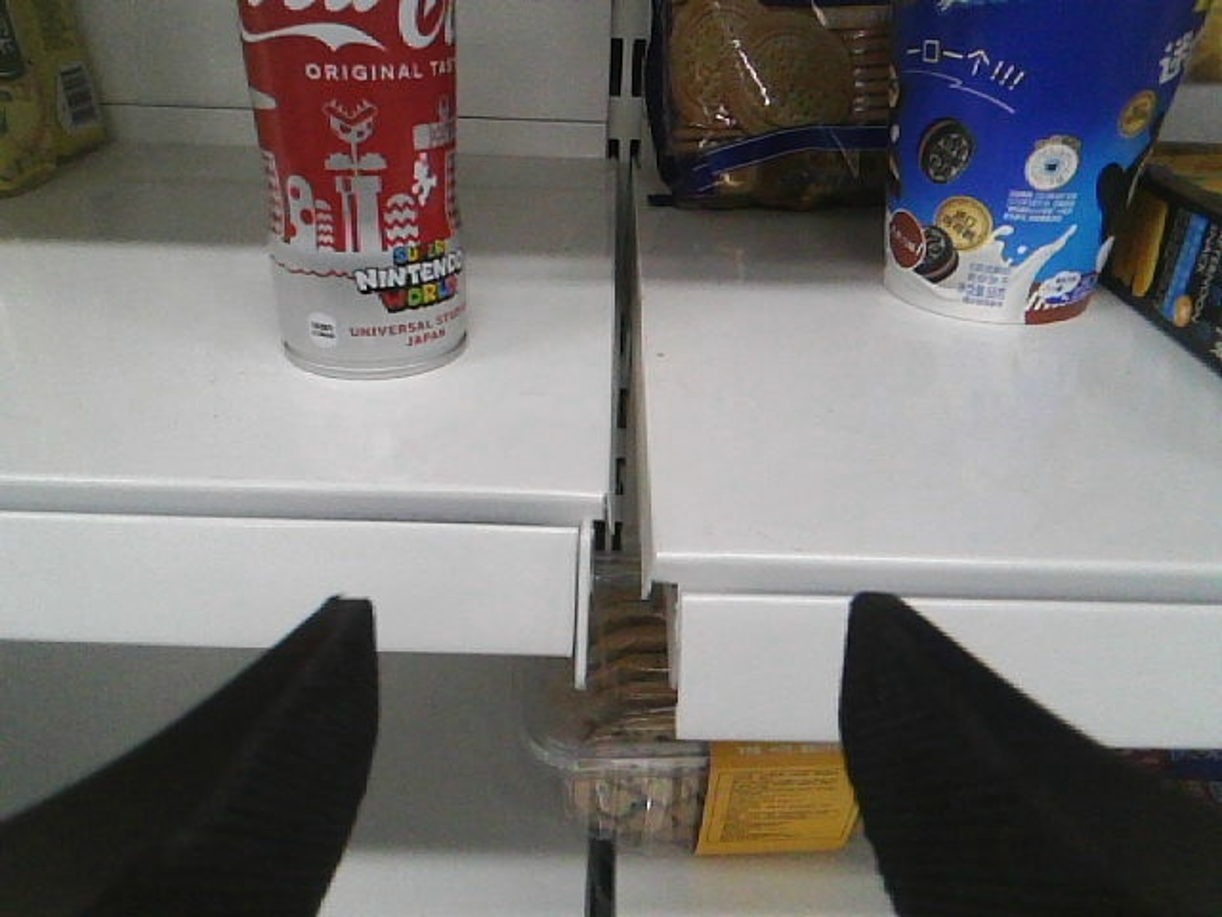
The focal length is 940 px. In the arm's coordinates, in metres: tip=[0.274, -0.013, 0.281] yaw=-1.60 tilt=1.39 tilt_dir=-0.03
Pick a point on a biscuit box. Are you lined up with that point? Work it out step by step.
Biscuit box: pixel (1165, 266)
Where the gripper would land, going straight down: (603, 799)
Gap right in the image ≈ 0.175 m
Gap up in the image ≈ 0.188 m
Image right, in the arm's axes = (cos(yaw), sin(yaw)) = (cos(-1.60), sin(-1.60)) = (-0.029, -1.000)
Image up, in the arm's axes = (-sin(yaw), cos(yaw)) = (1.000, -0.029)
Move = gap right * image right + gap up * image up = 0.175 * (-0.029, -1.000) + 0.188 * (1.000, -0.029) = (0.183, -0.180) m
Goal = tip + move = (0.274, -0.013) + (0.183, -0.180) = (0.457, -0.193) m
Length of the move = sqrt(0.183^2 + (-0.180)^2) = 0.257 m
Lined up (within 0.02 m)? 0.257 >= 0.02, so no
